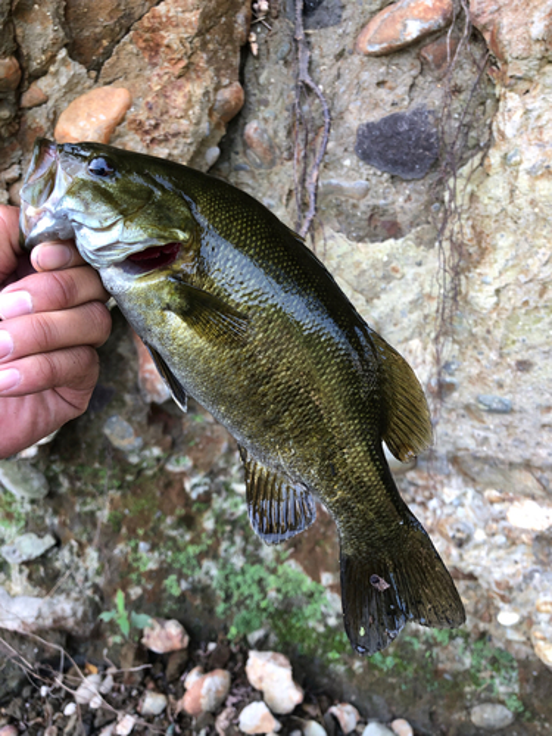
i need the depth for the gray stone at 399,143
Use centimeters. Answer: 45.8 cm.
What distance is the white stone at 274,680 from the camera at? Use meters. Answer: 0.508 m.
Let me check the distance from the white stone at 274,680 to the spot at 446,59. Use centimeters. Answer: 42.8 cm.
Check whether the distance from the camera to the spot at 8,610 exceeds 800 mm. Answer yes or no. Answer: No.
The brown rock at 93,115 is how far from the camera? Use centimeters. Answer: 44.1 cm.
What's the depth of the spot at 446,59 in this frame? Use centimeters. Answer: 43.9 cm.
